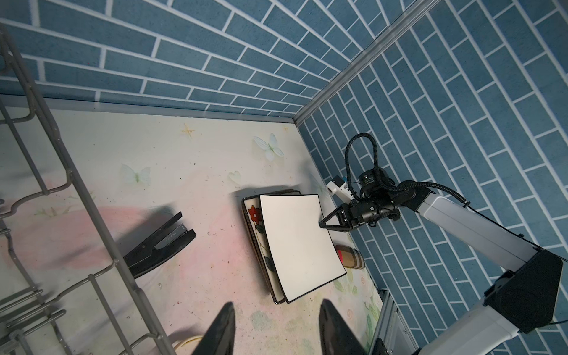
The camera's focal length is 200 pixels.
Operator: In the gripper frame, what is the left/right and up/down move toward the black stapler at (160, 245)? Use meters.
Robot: Left: 0.170 meters and down: 0.110 meters
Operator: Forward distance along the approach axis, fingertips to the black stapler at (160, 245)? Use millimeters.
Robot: Approximately 161 millimeters
